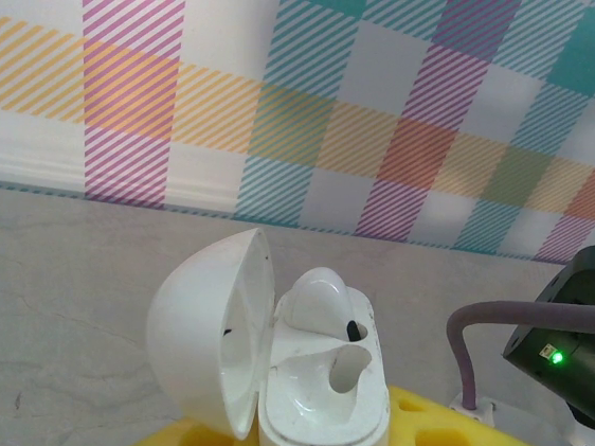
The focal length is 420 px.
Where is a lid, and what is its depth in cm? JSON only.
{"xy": [211, 315], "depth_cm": 5.7}
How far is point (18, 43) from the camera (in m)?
0.387
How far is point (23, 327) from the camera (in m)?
0.318
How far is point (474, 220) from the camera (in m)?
0.649
